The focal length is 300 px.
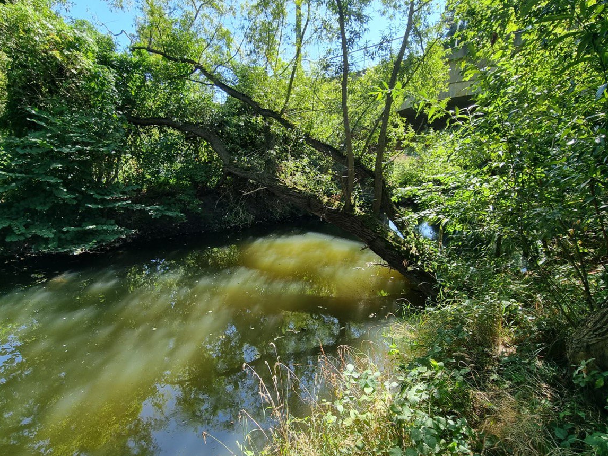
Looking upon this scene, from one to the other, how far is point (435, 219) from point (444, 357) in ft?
4.63

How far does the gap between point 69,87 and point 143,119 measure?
178 centimetres

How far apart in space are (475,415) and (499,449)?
25cm

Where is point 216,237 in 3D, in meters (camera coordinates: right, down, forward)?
(-2.61, 0.28, 8.83)

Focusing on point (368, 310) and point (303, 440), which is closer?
point (303, 440)

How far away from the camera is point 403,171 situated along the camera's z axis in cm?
996

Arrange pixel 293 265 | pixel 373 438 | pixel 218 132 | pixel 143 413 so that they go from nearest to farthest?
pixel 373 438 → pixel 143 413 → pixel 293 265 → pixel 218 132

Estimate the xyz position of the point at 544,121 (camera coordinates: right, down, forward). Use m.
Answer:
(1.41, -0.63, 1.75)

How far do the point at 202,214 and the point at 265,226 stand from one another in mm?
2107

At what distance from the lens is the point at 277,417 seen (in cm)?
256

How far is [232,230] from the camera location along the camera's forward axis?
942cm

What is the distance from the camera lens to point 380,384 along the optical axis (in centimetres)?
201

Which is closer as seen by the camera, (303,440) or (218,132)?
(303,440)

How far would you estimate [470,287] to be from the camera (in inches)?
122

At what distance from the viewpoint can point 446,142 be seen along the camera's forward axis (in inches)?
110

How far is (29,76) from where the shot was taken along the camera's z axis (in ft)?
20.7

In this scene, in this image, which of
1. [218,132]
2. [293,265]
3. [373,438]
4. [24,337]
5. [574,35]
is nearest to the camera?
[574,35]

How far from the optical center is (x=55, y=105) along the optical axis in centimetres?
623

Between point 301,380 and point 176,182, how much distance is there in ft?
23.0

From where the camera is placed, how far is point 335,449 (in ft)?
5.58

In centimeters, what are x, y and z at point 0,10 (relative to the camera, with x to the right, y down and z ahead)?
(-588, -421, 576)

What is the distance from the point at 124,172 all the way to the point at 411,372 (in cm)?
847

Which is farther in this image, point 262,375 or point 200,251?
point 200,251
